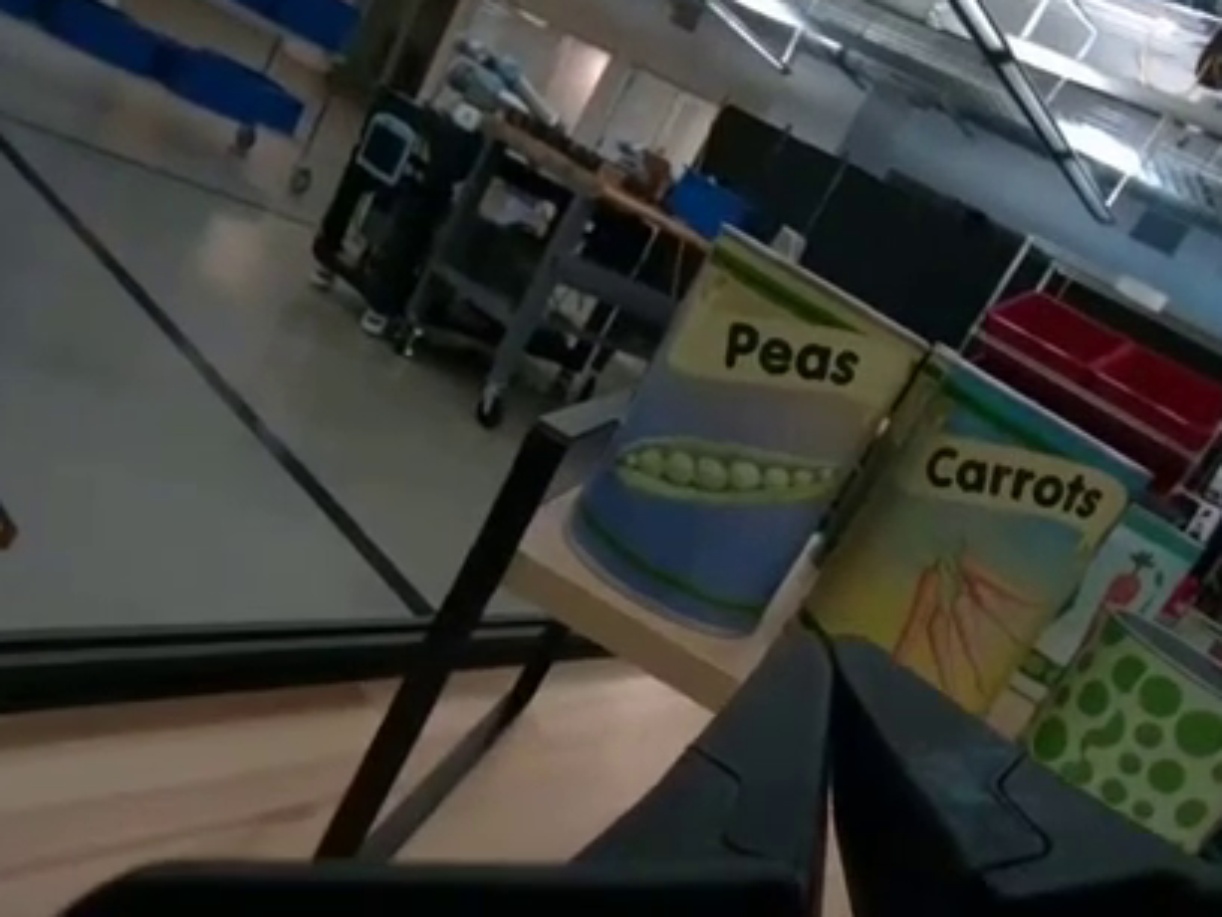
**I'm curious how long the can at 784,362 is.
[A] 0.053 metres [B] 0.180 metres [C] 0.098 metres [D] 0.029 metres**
C

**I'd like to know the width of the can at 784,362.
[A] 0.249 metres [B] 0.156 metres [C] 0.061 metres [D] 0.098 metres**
C

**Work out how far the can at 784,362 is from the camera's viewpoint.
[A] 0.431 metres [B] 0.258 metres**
B

